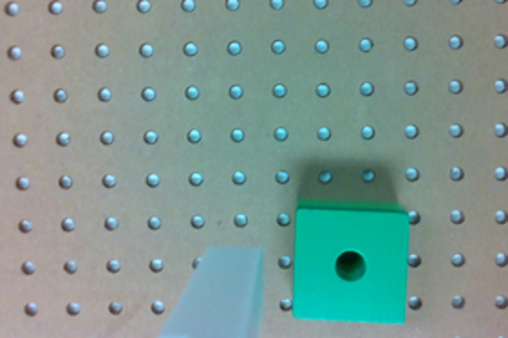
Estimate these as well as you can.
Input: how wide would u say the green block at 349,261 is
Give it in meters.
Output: It's about 0.058 meters across.
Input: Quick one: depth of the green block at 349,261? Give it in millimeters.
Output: That's 318 millimeters.
